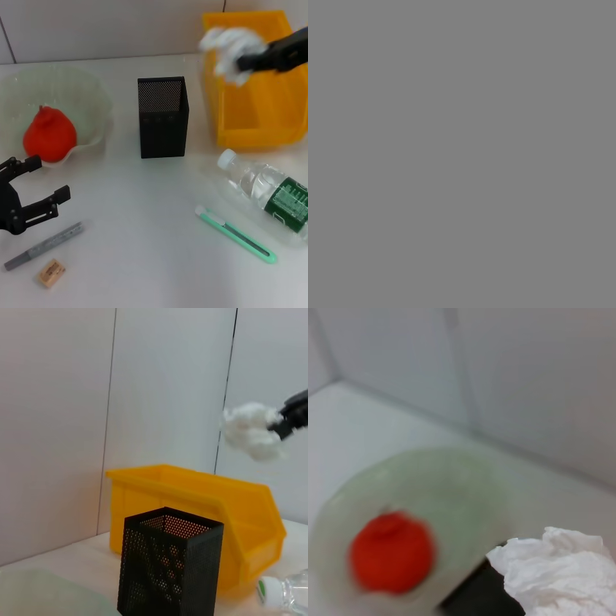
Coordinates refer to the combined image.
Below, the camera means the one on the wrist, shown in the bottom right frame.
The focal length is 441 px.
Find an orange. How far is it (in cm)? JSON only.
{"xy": [390, 551], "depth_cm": 44.0}
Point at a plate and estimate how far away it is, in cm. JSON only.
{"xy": [457, 485], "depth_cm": 54.6}
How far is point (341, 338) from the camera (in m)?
0.803
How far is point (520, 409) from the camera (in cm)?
56.2
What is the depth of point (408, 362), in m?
0.686
